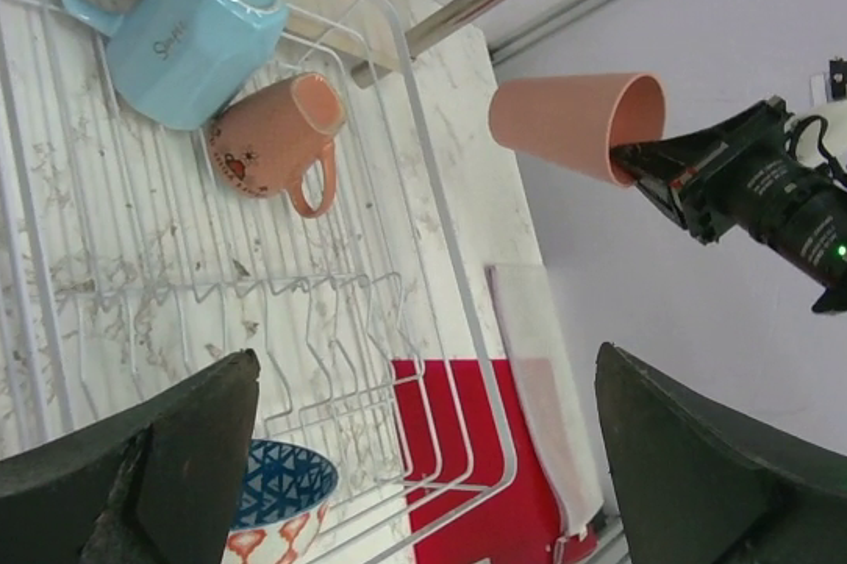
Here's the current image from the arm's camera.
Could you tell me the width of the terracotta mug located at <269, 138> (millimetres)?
That'd be about 89 mm.
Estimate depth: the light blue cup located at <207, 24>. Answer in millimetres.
It's roughly 347 mm from the lens.
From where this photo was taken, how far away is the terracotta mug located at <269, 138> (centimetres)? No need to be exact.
Looks like 40 cm.
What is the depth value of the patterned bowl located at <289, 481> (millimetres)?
Maybe 360 mm.
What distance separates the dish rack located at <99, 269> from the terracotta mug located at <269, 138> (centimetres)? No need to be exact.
They're about 13 cm apart.
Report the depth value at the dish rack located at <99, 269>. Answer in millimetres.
Roughly 376 mm.
